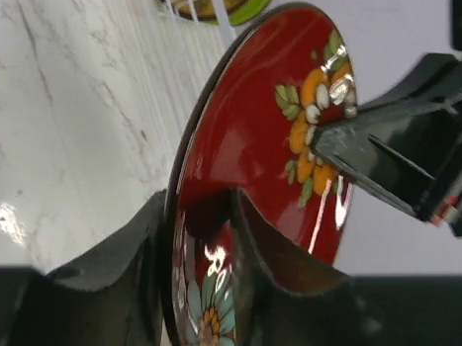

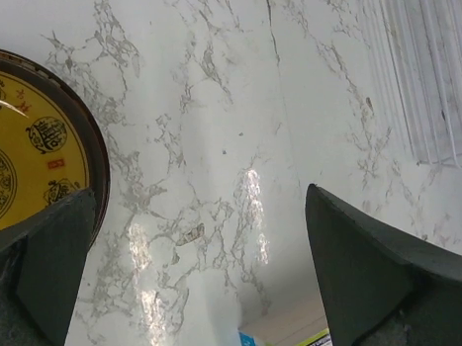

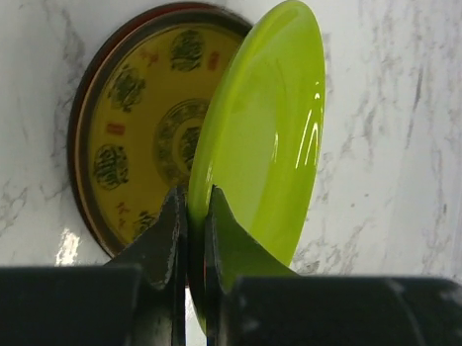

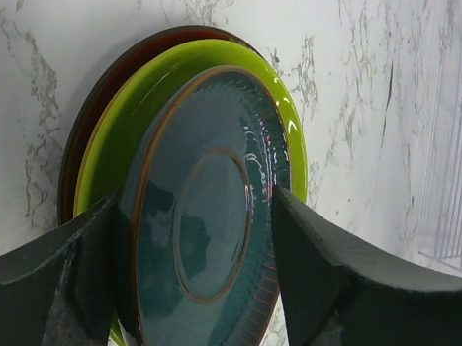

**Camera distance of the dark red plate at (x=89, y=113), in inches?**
The image puts the dark red plate at (x=89, y=113) at a depth of 5.4 inches.

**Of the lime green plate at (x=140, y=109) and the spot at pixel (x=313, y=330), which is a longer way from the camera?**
For the lime green plate at (x=140, y=109) versus the spot at pixel (x=313, y=330), the deeper object is the lime green plate at (x=140, y=109).

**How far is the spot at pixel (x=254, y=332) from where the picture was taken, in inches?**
The camera's distance to the spot at pixel (x=254, y=332) comes out to 7.4 inches.

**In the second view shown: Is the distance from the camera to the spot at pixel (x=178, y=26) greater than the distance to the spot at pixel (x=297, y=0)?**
No.

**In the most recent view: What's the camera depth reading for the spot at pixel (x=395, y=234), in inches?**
The camera depth at the spot at pixel (x=395, y=234) is 17.4 inches.

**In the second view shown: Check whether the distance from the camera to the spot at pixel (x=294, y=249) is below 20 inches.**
Yes.

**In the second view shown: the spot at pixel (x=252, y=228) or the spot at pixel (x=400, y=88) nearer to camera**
Between the spot at pixel (x=252, y=228) and the spot at pixel (x=400, y=88), the one more in the foreground is the spot at pixel (x=252, y=228).

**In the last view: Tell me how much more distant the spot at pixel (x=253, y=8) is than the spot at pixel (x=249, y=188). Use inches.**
Depth-wise, the spot at pixel (x=253, y=8) exceeds the spot at pixel (x=249, y=188) by 1.8 inches.

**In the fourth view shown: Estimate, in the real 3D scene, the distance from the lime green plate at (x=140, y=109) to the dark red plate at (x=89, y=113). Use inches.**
Between the lime green plate at (x=140, y=109) and the dark red plate at (x=89, y=113), the distance is 0.7 inches.

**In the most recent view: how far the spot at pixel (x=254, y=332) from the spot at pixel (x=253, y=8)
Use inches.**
The vector from the spot at pixel (x=254, y=332) to the spot at pixel (x=253, y=8) has a length of 7.2 inches.

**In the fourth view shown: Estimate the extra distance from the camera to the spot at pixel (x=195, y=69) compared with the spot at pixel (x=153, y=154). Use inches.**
Along the optical axis, the spot at pixel (x=195, y=69) is offset behind the spot at pixel (x=153, y=154) by 1.1 inches.

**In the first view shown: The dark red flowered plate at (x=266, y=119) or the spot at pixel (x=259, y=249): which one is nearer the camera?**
The dark red flowered plate at (x=266, y=119) and the spot at pixel (x=259, y=249) differ in depth, and the closer of them is the spot at pixel (x=259, y=249).

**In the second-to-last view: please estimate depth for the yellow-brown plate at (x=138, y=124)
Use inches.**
In camera coordinates, the yellow-brown plate at (x=138, y=124) has a depth of 7.8 inches.

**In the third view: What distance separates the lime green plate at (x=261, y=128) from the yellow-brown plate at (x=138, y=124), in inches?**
As the crow flies, the lime green plate at (x=261, y=128) to the yellow-brown plate at (x=138, y=124) is 2.5 inches.

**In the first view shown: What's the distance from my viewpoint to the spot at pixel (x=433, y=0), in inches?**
Measured from the camera, the spot at pixel (x=433, y=0) is 27.1 inches away.

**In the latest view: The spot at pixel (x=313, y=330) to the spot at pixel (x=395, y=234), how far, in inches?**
The distance from the spot at pixel (x=313, y=330) to the spot at pixel (x=395, y=234) is 15.2 inches.

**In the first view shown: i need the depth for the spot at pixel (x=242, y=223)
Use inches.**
As far as I can tell, the spot at pixel (x=242, y=223) is 4.2 inches from the camera.

